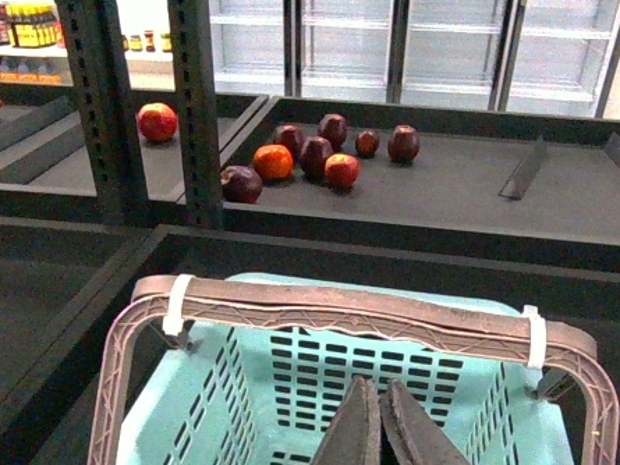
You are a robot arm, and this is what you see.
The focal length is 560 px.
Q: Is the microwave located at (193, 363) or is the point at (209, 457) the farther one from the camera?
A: I can't find the microwave in this picture.
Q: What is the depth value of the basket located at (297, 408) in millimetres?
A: 554 millimeters.
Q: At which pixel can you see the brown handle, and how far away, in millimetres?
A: (351, 309), 304 millimeters
